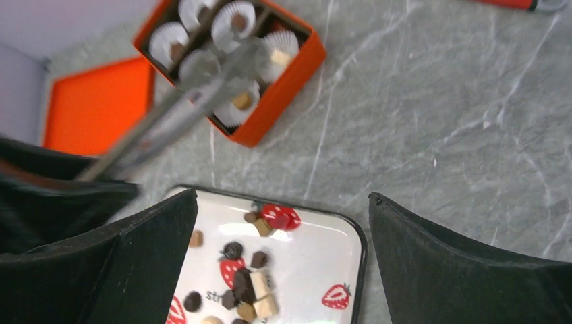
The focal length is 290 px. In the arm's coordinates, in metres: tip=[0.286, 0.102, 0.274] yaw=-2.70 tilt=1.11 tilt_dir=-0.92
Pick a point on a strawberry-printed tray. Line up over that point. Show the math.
Strawberry-printed tray: pixel (316, 250)
Where the gripper would land: (366, 211)
Offset right in the image ~ -0.069 m
Offset up in the image ~ -0.052 m
Image right, in the arm's axes = (cos(yaw), sin(yaw)) = (cos(-2.70), sin(-2.70)) = (-0.904, -0.427)
Image up, in the arm's axes = (-sin(yaw), cos(yaw)) = (0.427, -0.904)
Move = offset right * image right + offset up * image up = -0.069 * (-0.904, -0.427) + (-0.052) * (0.427, -0.904) = (0.040, 0.076) m
Target = tip + move = (0.286, 0.102) + (0.040, 0.076) = (0.326, 0.178) m
Length of the move = sqrt(0.040**2 + 0.076**2) = 0.086 m
Lined up to begin with (within 0.02 m)? 0.086 >= 0.02, so no
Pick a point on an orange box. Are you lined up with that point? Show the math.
Orange box: pixel (282, 90)
Where the gripper would land: (366, 211)
Offset right in the image ~ -0.104 m
Offset up in the image ~ 0.174 m
Image right, in the arm's axes = (cos(yaw), sin(yaw)) = (cos(-2.70), sin(-2.70)) = (-0.904, -0.427)
Image up, in the arm's axes = (-sin(yaw), cos(yaw)) = (0.427, -0.904)
Move = offset right * image right + offset up * image up = -0.104 * (-0.904, -0.427) + 0.174 * (0.427, -0.904) = (0.168, -0.113) m
Target = tip + move = (0.286, 0.102) + (0.168, -0.113) = (0.454, -0.011) m
Length of the move = sqrt(0.168**2 + (-0.113)**2) = 0.202 m
Lined up (within 0.02 m)? 0.202 >= 0.02, so no
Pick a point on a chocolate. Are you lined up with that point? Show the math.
Chocolate: pixel (191, 304)
Where the gripper would land: (366, 211)
Offset right in the image ~ -0.268 m
Offset up in the image ~ -0.140 m
Image right, in the arm's axes = (cos(yaw), sin(yaw)) = (cos(-2.70), sin(-2.70)) = (-0.904, -0.427)
Image up, in the arm's axes = (-sin(yaw), cos(yaw)) = (0.427, -0.904)
Move = offset right * image right + offset up * image up = -0.268 * (-0.904, -0.427) + (-0.140) * (0.427, -0.904) = (0.182, 0.241) m
Target = tip + move = (0.286, 0.102) + (0.182, 0.241) = (0.468, 0.343) m
Length of the move = sqrt(0.182**2 + 0.241**2) = 0.302 m
Lined up (within 0.02 m)? 0.302 >= 0.02, so no
